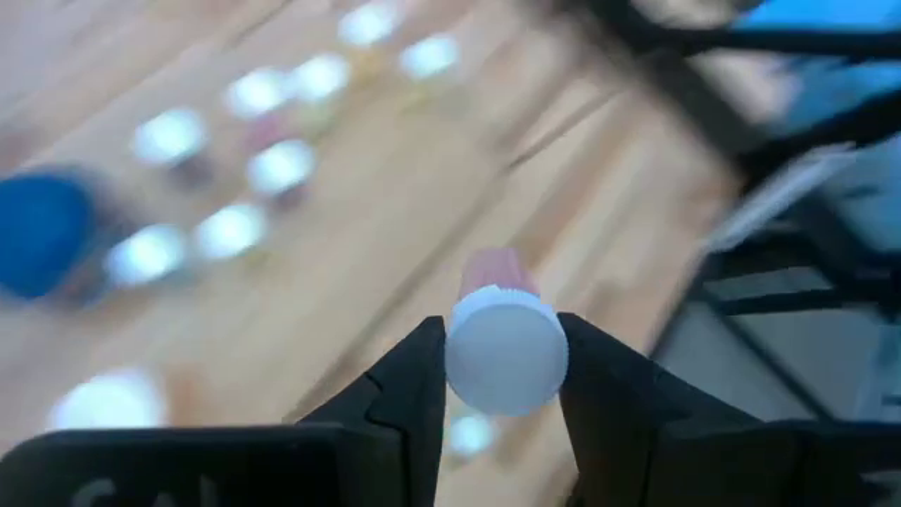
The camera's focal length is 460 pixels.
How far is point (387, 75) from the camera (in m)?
0.379
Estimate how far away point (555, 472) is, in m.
0.408
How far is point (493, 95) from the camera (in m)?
0.469
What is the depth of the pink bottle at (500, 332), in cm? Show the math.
Real span ≈ 2.4 cm
Endpoints: (446, 332), (563, 332)
Span in pixels = 563 − 446 = 117 px
Distance from the camera = focal length × real span ÷ span in pixels = 460 × 2.4 ÷ 117 = 9.4 cm
